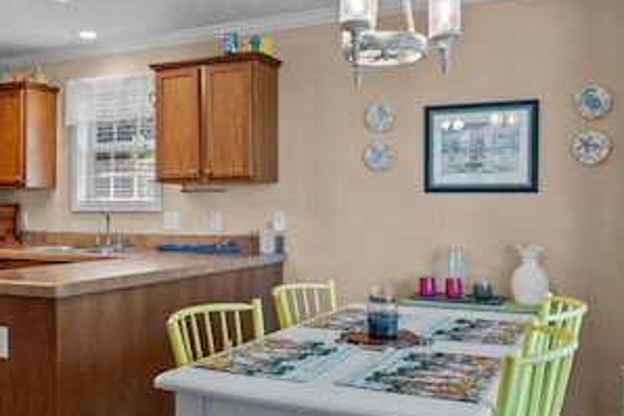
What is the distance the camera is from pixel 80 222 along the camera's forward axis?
5270mm

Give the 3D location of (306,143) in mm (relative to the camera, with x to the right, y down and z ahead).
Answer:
(-46, -416, 4433)

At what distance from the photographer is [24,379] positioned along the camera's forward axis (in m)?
2.70

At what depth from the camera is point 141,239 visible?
4.99 metres

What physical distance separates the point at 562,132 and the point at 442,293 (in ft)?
3.52

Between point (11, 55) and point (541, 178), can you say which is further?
point (11, 55)

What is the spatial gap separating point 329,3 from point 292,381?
2934 mm

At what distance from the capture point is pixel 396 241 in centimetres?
419

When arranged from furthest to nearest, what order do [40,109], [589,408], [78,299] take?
1. [40,109]
2. [589,408]
3. [78,299]

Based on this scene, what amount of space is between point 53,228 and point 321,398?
14.0ft

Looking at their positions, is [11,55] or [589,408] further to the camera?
[11,55]

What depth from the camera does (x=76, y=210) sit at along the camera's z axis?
527 centimetres

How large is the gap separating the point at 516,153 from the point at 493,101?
1.05ft

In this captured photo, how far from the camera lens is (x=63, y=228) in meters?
5.34

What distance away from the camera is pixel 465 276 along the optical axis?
399cm

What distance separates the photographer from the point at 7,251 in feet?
15.6

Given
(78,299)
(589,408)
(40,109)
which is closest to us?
(78,299)

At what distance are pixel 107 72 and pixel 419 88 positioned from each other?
7.96 ft

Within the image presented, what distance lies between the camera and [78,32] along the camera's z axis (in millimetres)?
4748

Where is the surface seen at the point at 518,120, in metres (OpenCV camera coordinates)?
(1.12, -0.48, 3.91)

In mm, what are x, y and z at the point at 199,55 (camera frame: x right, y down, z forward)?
(-797, -1073, 4778)

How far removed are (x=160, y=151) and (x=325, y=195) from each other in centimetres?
115

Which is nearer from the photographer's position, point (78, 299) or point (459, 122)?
point (78, 299)
